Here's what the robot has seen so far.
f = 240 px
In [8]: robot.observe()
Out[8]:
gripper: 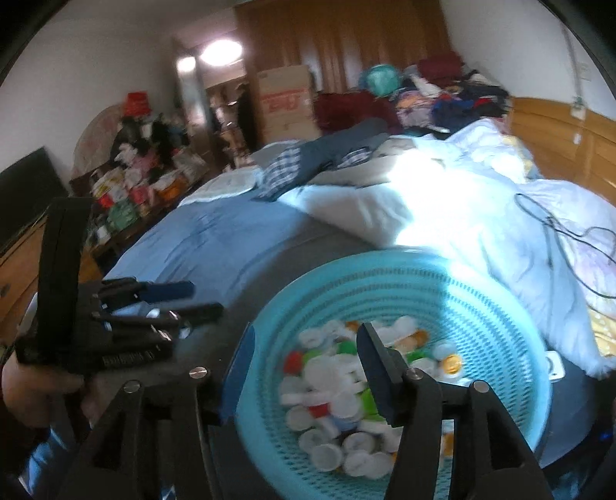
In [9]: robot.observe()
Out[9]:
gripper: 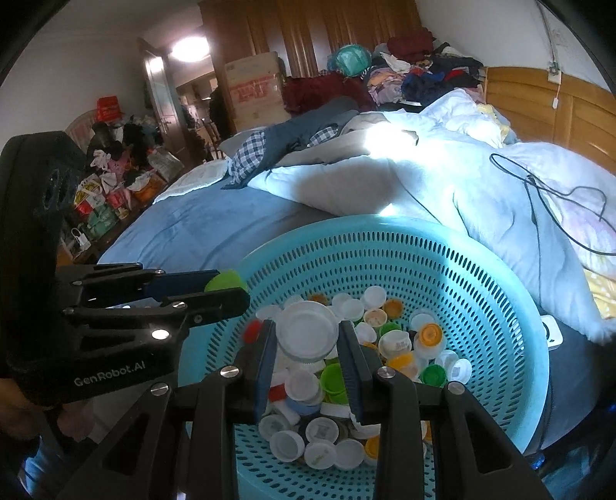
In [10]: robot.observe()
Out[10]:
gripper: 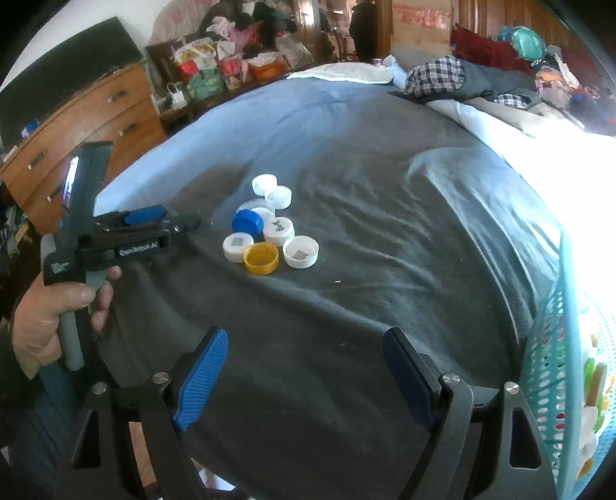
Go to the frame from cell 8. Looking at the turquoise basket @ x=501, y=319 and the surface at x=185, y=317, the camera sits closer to the surface at x=185, y=317.
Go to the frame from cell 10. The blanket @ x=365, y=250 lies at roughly 21 cm from the camera.
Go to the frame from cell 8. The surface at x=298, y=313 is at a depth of 31 cm.
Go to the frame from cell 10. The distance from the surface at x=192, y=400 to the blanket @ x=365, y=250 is 19 cm.
